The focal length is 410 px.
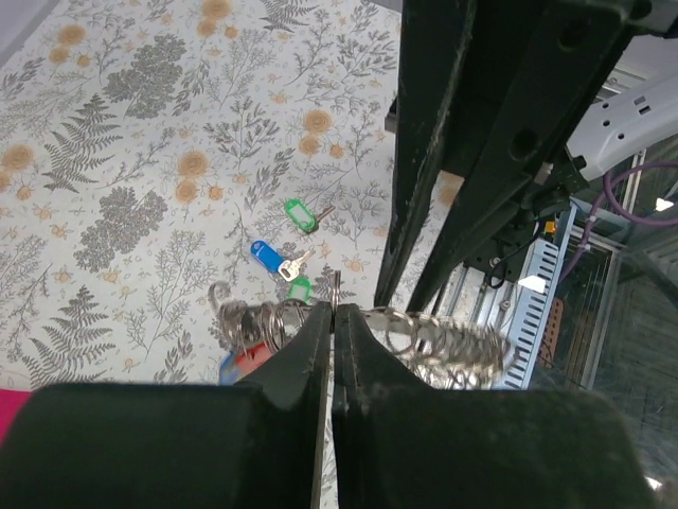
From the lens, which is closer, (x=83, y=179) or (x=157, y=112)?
(x=83, y=179)

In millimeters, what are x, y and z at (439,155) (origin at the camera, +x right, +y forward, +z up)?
(36, 150, 38)

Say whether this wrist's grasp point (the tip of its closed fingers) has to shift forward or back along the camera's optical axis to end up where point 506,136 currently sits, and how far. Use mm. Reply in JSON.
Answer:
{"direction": "back", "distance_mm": 19}

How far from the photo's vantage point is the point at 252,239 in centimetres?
52.6

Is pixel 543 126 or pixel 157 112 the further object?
pixel 157 112

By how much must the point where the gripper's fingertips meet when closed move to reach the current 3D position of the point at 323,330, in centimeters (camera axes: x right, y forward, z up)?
(-0.1, -3.8, 0.0)

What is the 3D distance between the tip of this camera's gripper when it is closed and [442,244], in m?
0.05

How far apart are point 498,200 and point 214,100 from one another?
21.47 inches

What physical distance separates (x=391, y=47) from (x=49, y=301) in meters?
0.59

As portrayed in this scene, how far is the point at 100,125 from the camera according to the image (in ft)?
1.87

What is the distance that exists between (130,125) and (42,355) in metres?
0.32

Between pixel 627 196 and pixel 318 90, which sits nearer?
pixel 318 90

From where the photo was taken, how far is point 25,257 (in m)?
0.51

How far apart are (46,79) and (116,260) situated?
1.027 ft

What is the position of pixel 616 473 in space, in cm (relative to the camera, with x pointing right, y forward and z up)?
(2.0, 3.0, -1.5)

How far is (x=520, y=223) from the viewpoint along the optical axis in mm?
517

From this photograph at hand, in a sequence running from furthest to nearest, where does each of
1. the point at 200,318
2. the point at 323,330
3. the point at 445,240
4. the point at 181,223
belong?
1. the point at 181,223
2. the point at 200,318
3. the point at 445,240
4. the point at 323,330

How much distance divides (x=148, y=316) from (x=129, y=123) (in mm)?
280

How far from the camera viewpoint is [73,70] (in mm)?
598

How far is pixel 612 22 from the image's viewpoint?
0.339 feet

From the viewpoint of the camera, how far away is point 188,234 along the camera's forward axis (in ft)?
1.72

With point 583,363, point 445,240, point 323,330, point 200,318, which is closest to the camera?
point 323,330

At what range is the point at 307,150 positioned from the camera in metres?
0.57

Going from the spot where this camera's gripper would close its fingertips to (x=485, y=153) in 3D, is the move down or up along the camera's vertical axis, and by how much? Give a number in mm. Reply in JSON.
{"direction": "up", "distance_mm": 54}

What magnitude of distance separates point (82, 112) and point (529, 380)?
69.1cm

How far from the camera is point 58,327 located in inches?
19.07

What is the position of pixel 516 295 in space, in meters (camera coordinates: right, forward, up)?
(0.219, 0.514, -0.044)
